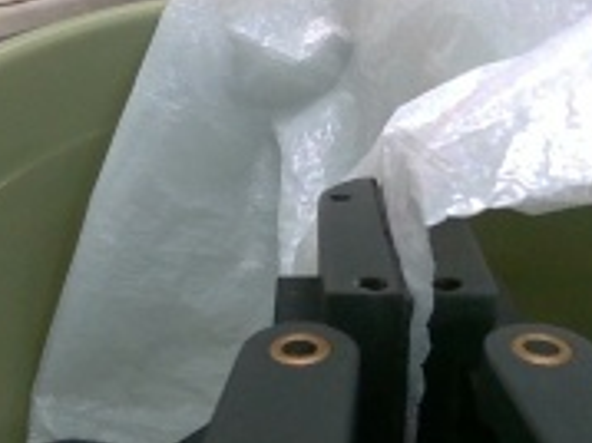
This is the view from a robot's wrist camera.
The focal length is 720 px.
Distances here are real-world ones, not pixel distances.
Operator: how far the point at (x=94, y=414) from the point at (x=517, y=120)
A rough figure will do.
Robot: 0.13 m.
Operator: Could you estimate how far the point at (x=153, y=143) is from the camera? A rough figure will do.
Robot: 0.17 m.
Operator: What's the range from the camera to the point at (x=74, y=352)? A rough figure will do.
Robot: 0.18 m.
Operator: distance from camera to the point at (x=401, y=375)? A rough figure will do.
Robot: 0.08 m.
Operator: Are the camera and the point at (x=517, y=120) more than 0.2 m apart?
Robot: No.
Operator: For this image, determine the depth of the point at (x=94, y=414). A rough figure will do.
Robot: 0.18 m.
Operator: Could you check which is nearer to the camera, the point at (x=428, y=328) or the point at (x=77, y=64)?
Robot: The point at (x=428, y=328).
